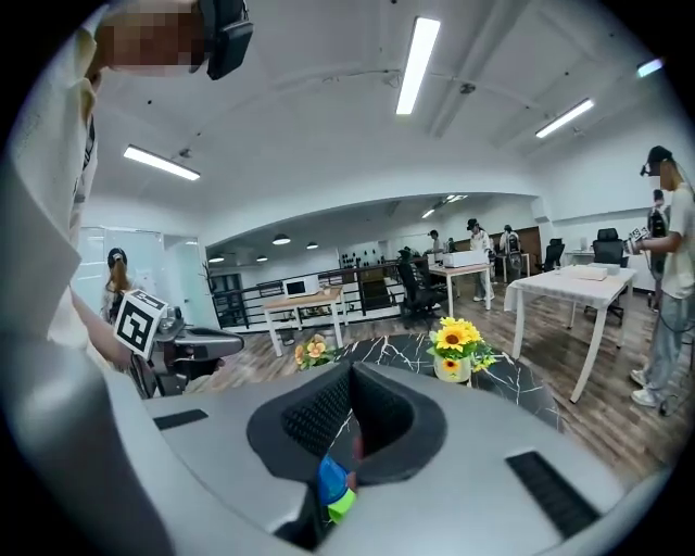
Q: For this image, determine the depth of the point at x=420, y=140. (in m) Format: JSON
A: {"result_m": 2.58}
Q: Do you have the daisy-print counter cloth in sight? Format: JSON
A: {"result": false}
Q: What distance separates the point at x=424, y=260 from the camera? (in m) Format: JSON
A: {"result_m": 2.85}
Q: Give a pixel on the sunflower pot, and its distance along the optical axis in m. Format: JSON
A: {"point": [457, 351], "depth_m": 0.35}
